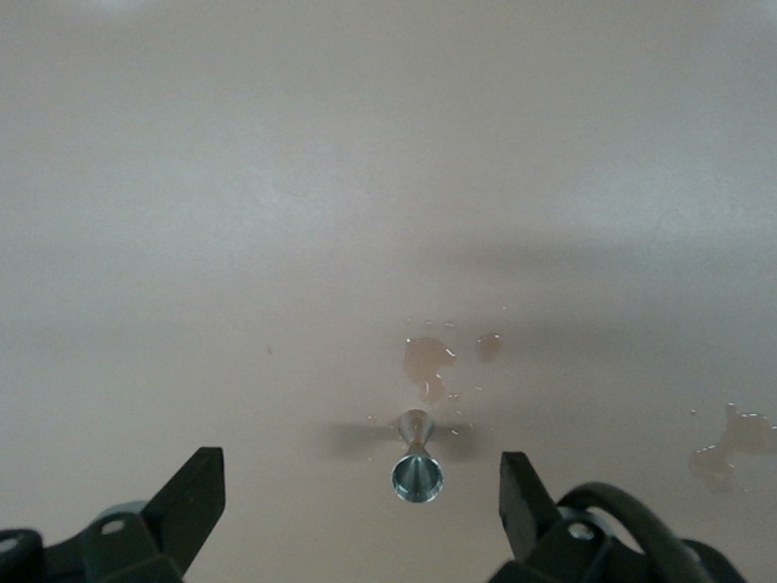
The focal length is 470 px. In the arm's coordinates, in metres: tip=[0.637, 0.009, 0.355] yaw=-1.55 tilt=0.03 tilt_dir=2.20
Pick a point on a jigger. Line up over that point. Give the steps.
Jigger: at (417, 459)
Where the gripper would land: (392, 318)
Gap right in the image ≈ 0.023 m
Gap up in the image ≈ -0.123 m
Image right, in the arm's axes = (cos(yaw), sin(yaw)) = (cos(-1.55), sin(-1.55)) = (0.021, -1.000)
Image up, in the arm's axes = (-sin(yaw), cos(yaw)) = (1.000, 0.021)
Move = gap right × image right + gap up × image up = 0.023 × (0.021, -1.000) + (-0.123) × (1.000, 0.021) = (-0.123, -0.026) m
Target = tip + move = (0.637, 0.009) + (-0.123, -0.026) = (0.514, -0.017) m
Distance to move = √((-0.123)² + (-0.026)²) = 0.126 m
Lined up before the move (within 0.02 m)? 0.126 ≥ 0.02, so no
